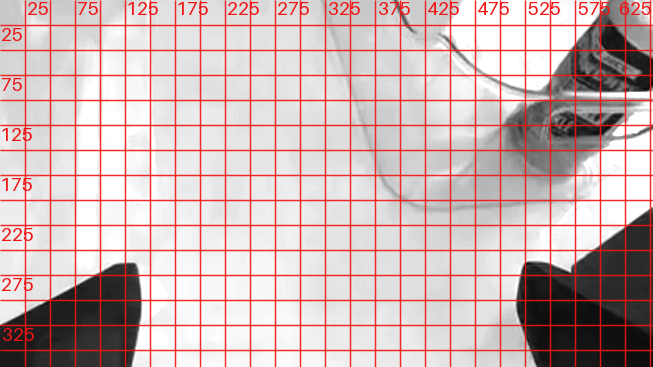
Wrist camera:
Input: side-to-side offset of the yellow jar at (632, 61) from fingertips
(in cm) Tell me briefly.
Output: About 16.5 cm to the right, I think.
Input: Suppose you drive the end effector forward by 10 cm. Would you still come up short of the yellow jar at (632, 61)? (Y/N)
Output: Y
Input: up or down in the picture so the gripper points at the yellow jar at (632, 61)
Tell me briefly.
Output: The gripper should go up.
